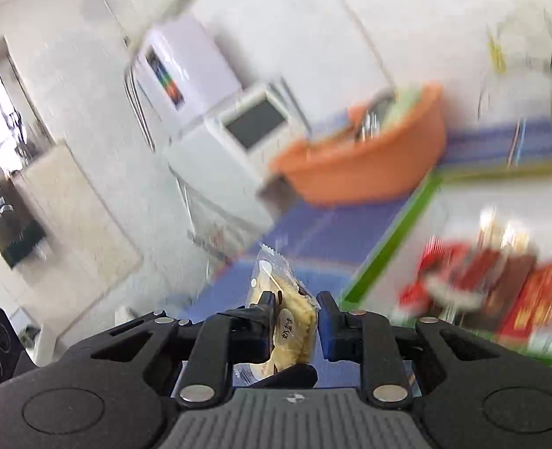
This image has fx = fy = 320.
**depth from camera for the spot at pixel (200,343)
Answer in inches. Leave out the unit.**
3.1

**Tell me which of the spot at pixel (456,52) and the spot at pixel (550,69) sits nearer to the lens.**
spot at pixel (550,69)

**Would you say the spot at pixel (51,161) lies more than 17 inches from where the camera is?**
Yes

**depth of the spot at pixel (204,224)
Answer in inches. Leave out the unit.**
46.3

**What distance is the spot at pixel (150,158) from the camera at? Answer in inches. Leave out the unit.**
43.5

